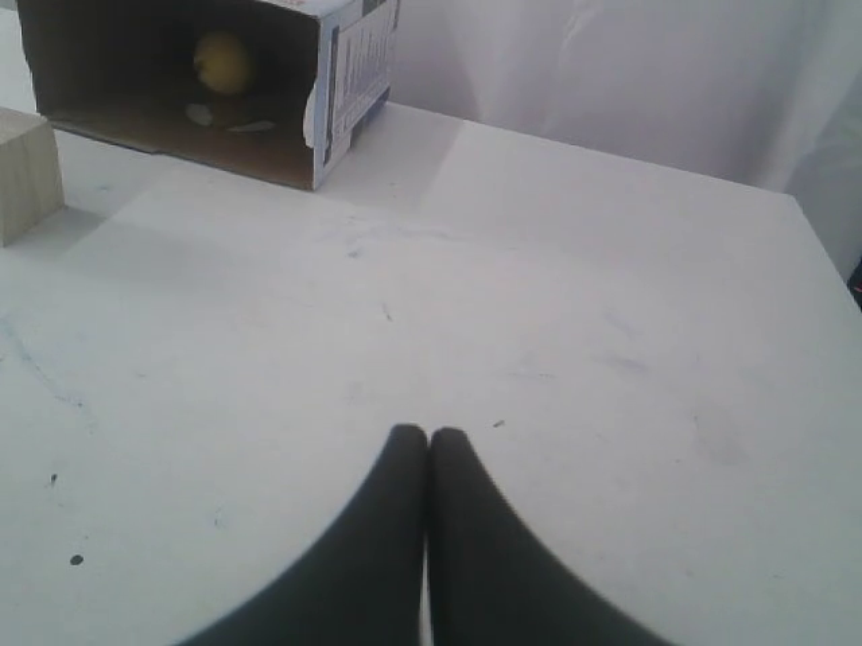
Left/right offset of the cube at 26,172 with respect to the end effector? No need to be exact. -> 25 centimeters to the left
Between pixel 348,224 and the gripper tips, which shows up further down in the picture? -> The gripper tips
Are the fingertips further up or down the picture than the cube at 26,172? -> Down
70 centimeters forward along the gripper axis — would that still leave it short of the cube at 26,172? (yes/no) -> No
